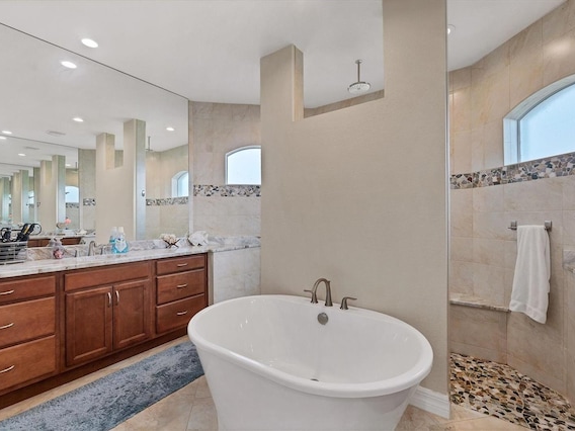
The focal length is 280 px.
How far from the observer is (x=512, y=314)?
7.52 ft

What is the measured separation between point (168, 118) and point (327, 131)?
2063mm

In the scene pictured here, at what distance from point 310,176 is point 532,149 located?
5.94 feet

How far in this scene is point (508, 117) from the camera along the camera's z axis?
2442mm

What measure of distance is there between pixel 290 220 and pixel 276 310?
736 millimetres

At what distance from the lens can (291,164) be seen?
2404 mm

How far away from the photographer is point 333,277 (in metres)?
2.18

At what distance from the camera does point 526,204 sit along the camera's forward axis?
2211mm

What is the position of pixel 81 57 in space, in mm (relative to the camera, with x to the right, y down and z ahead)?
(-1824, -1402, 2506)

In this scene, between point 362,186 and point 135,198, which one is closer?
point 362,186

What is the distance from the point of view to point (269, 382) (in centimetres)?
119

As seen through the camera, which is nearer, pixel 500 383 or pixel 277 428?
pixel 277 428

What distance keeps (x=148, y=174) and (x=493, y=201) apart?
342 centimetres

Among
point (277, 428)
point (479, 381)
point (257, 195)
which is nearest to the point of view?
point (277, 428)

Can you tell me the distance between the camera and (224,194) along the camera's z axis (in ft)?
11.9

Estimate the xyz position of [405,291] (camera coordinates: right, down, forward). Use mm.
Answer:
(770, 499, 1867)

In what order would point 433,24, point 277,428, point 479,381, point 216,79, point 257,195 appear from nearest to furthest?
point 277,428, point 433,24, point 479,381, point 216,79, point 257,195

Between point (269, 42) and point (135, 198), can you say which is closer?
point (269, 42)

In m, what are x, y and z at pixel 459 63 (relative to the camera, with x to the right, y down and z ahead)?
(1.62, -1.44, 2.71)

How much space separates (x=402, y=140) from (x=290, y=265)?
1.30 metres

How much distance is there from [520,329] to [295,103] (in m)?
2.54

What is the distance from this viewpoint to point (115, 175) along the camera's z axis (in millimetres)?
2831

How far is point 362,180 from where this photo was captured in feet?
6.72
